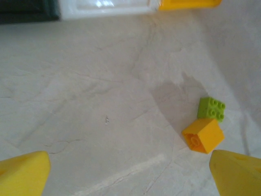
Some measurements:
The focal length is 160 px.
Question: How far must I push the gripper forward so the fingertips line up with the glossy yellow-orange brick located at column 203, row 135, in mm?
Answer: Something like 96 mm.

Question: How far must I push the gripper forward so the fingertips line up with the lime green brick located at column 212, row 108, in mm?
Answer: Something like 135 mm.

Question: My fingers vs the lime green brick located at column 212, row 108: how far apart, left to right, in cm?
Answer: 12.3 cm right, approximately.

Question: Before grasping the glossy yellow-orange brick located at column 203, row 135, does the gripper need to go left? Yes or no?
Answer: no

